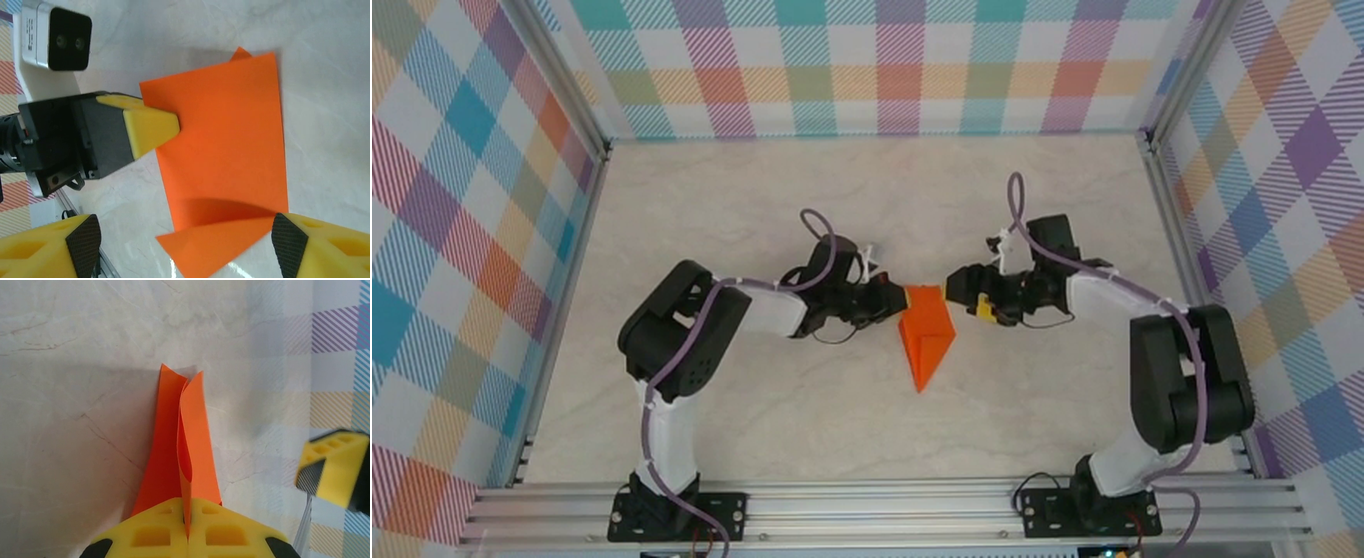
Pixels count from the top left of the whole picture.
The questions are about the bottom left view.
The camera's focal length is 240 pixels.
(1) How far is the spot at (65, 489) from where the picture was taken? Report lengths in centimeters. Use a full sentence.
Solution: The camera is separated from the spot at (65, 489) by 8.0 centimeters.
(2) For this image, is the camera closer to the spot at (219, 466) or not, when compared with the paper near (184, 437)? (yes/no)
Solution: no
(3) How far away does the spot at (212, 442) sit from the point where this was shot? Report lengths in centimeters. Use a full sentence.
Solution: The depth at the spot at (212, 442) is 16.3 centimeters.
(4) How long would a straight line from the paper near (184, 437) to the spot at (29, 387) be? Report lengths in centimeters. Use a full sentence.
Solution: The distance of the paper near (184, 437) from the spot at (29, 387) is about 7.3 centimeters.
(5) Camera-to-spot at (138, 429) range? Report lengths in centimeters. Use a full sentence.
Solution: From the viewpoint of this photo, the spot at (138, 429) is 10.6 centimeters away.
(6) Check whether the distance from the camera to the spot at (29, 387) is below 4.3 centimeters. (yes/no)
Solution: no
(7) Tell me how far into the scene the spot at (326, 357) sits, measured from the camera. Report lengths in centimeters. Use a full sentence.
Solution: The distance from the camera to the spot at (326, 357) is 54.0 centimeters.
